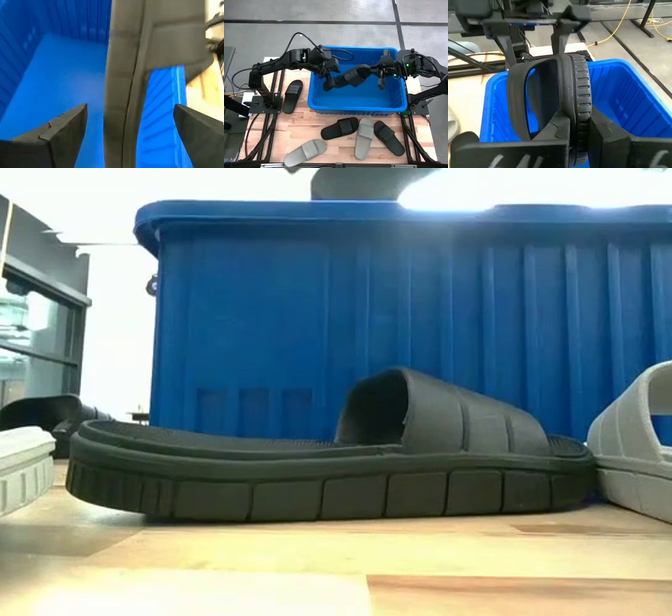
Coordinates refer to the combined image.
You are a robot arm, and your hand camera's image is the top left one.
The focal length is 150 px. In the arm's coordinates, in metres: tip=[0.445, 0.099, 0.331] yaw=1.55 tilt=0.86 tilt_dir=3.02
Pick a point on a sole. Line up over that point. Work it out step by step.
Sole: pixel (124, 93)
Spot straight below the gripper: (134, 111)
Error right in the picture ≈ -0.010 m
Error up in the picture ≈ 0.005 m
Picture right, in the arm's axes = (cos(yaw), sin(yaw)) = (cos(1.55), sin(1.55)) = (0.021, 1.000)
Picture up, in the arm's axes = (-sin(yaw), cos(yaw)) = (-1.000, 0.021)
Move = error right × picture right + error up × picture up = -0.010 × (0.021, 1.000) + 0.005 × (-1.000, 0.021) = (-0.005, -0.010) m
Goal = tip + move = (0.445, 0.099) + (-0.005, -0.010) = (0.440, 0.089) m
Length of the move = √((-0.005)² + (-0.010)²) = 0.011 m
Already lined up (within 0.02 m)? 0.011 < 0.02, so yes
